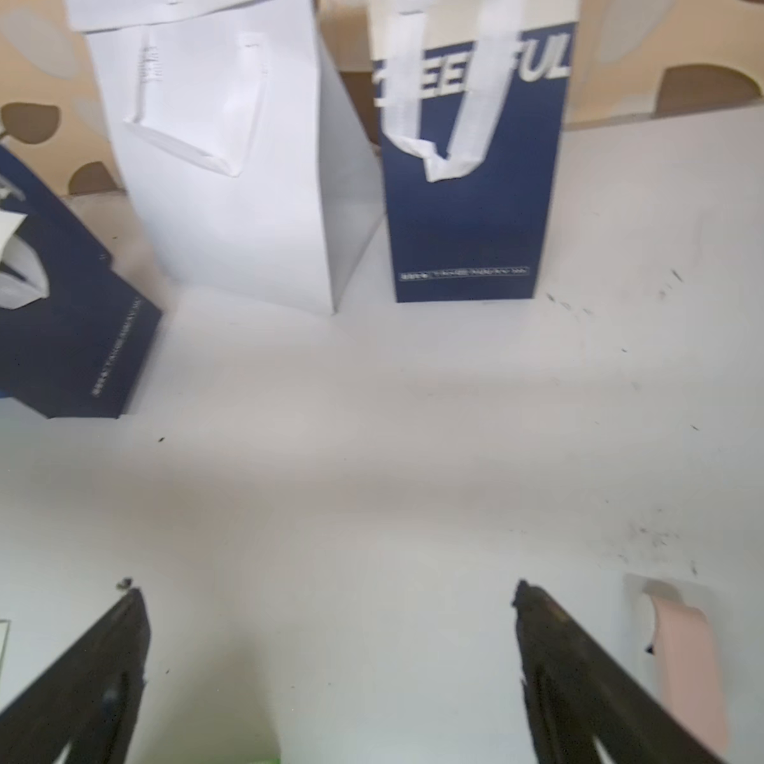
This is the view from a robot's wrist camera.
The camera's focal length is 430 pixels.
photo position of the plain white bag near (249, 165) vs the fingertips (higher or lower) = Higher.
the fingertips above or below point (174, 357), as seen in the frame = Below.
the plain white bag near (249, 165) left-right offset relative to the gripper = Left: 66 millimetres.
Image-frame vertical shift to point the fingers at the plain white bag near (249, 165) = Up.
